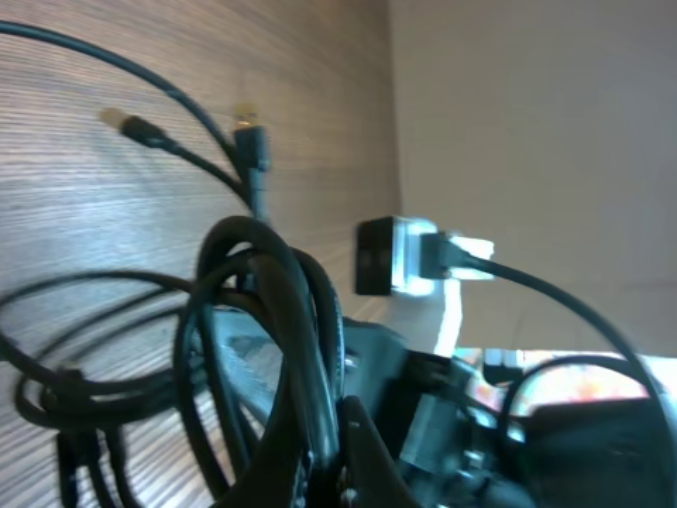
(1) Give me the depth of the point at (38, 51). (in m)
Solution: About 0.254 m
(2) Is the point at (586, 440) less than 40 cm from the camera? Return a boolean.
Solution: True
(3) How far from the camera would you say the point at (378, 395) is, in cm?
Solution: About 19.5 cm
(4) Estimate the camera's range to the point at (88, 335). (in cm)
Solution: About 28.1 cm
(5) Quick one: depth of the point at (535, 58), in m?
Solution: About 0.847 m
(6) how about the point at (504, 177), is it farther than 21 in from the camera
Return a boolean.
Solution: True
